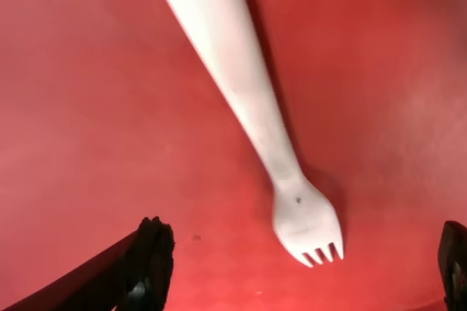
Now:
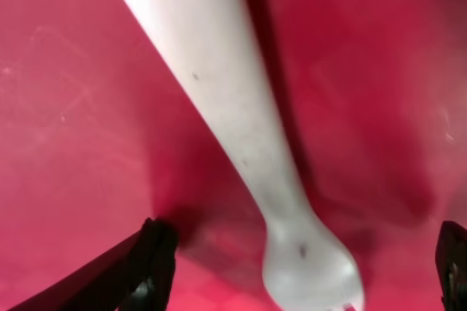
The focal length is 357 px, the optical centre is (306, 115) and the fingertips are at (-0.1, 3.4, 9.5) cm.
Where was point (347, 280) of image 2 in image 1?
[329, 225]
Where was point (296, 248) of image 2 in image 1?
[295, 199]
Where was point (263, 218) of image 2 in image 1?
[271, 178]
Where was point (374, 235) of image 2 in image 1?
[345, 193]
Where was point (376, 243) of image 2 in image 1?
[347, 198]
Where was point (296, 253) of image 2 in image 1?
[295, 203]
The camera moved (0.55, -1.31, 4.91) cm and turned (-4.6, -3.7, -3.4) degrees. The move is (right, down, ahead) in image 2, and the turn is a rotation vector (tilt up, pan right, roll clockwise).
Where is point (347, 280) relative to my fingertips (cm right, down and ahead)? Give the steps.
Same point in image 1: (329, 225)
Lens distortion: small
With the camera's turn undone = (329, 225) rotated by (4.6, 3.7, 3.4) degrees = (346, 197)
Disparity in y = 197 - 280 = -83 px
Pixels from centre = 197 - 115 = 82 px
Depth = (focal length × move down - pixels from centre × move ahead) / disparity = (357 × (-1.31) - 82 × 4.91) / (-83) = (-467.67 - 402.62) / (-83) = -870.29 / (-83) = 10.5 cm
Right of the camera = (x - centre x) × depth / focal length = (347 - 306) × 10.5 / 357 = 1.2 cm
Down from the camera = (y - centre y) × depth / focal length = (280 - 115) × 10.5 / 357 = 4.9 cm
Offset = (right, down, depth) - fingertips = (1.2, 4.9, 10.5) - (-0.1, 3.4, 9.5) = (1.3, 1.5, 1.0) cm
Between the fingers? no
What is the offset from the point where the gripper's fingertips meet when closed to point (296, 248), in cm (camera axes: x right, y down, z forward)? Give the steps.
Same point in image 1: (295, 199)
Lens distortion: small
With the camera's turn undone = (295, 199) rotated by (4.6, 3.7, 3.4) degrees = (314, 169)
Disparity in y = 169 - 248 = -79 px
Pixels from centre = 169 - 115 = 54 px
Depth = (focal length × move down - pixels from centre × move ahead) / disparity = (357 × (-1.31) - 54 × 4.91) / (-79) = (-467.67 - 265.14) / (-79) = -732.81 / (-79) = 9.3 cm
Right of the camera = (x - centre x) × depth / focal length = (296 - 306) × 9.3 / 357 = -0.3 cm
Down from the camera = (y - centre y) × depth / focal length = (248 - 115) × 9.3 / 357 = 3.5 cm
Offset = (right, down, depth) - fingertips = (-0.3, 3.5, 9.3) - (-0.1, 3.4, 9.5) = (-0.2, 0.1, -0.2) cm
Between the fingers? yes
